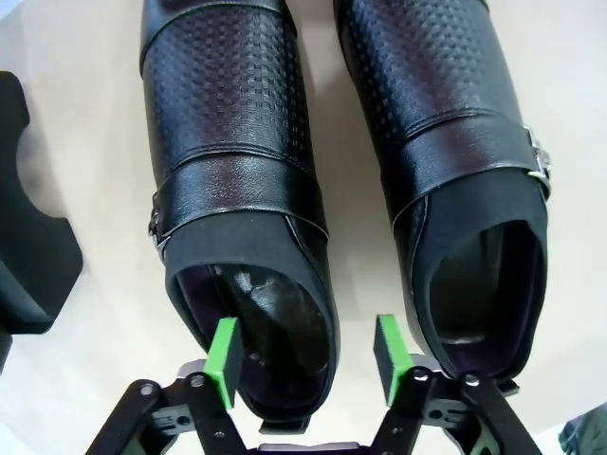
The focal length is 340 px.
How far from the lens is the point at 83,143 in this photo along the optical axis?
19.6cm

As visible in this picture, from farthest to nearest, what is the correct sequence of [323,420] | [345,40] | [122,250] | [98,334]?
[323,420] > [98,334] > [122,250] > [345,40]

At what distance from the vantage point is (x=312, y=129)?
0.19 meters

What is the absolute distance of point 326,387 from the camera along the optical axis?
152 mm

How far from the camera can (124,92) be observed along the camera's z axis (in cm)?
18.4

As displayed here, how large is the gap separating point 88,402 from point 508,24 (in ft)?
1.75

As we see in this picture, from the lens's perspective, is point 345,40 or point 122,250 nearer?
point 345,40

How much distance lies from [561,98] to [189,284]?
25.2cm

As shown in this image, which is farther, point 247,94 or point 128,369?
point 128,369

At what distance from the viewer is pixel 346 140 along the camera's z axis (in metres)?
0.19

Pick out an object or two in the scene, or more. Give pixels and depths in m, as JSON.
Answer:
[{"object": "stand", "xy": [29, 257], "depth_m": 0.179}]

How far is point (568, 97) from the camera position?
17.1cm

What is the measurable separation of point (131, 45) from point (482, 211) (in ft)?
0.68

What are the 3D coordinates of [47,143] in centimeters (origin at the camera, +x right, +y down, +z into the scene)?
(-18.2, -6.5, 19.1)

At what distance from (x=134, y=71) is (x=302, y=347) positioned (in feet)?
0.61

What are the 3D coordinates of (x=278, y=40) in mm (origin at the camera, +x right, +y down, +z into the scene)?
(-11, -86, 135)

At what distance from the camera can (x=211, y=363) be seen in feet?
0.35

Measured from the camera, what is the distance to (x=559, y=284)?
233mm
